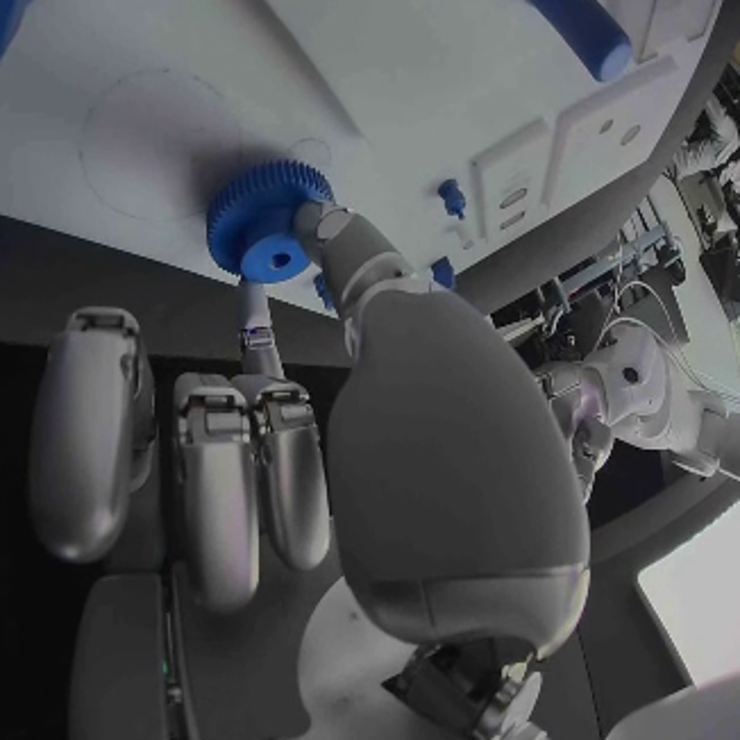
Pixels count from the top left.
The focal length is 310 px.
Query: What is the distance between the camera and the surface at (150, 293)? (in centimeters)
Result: Approx. 15 cm
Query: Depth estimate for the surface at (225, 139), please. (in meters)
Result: Approx. 0.09 m
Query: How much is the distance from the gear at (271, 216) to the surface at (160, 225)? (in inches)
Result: Approx. 2 in
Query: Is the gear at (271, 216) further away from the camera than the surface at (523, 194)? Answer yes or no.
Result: No
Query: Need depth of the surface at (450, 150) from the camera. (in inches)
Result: Approx. 6 in
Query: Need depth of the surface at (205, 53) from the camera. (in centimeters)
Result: Approx. 6 cm
